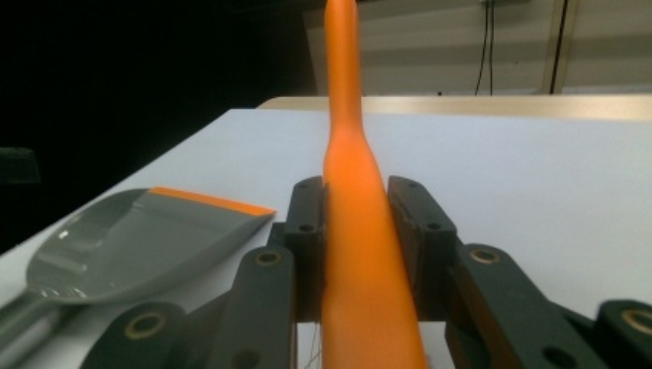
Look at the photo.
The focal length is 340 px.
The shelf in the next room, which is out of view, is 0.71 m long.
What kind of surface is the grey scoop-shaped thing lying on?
A white tabletop
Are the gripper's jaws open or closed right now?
Closed around an orange object
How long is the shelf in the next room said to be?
The shelf in the next room is said to be 0.71 m long.
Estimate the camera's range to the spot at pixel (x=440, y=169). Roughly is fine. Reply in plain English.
I'd say 29 centimeters.
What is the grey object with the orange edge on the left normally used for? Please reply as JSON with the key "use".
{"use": "collecting swept-up dust and debris"}
